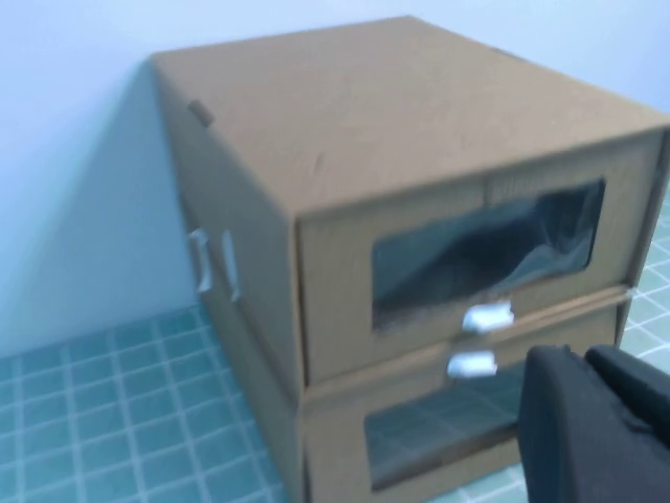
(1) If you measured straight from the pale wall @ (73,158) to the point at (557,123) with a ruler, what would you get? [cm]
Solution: about 44.9 centimetres
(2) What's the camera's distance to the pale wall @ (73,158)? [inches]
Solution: about 24.7 inches
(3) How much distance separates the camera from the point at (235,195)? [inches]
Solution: about 17.5 inches
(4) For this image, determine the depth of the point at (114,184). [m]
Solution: about 0.656 metres
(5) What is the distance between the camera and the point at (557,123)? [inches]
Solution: about 17.2 inches
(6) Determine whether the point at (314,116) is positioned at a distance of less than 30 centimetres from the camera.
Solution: no
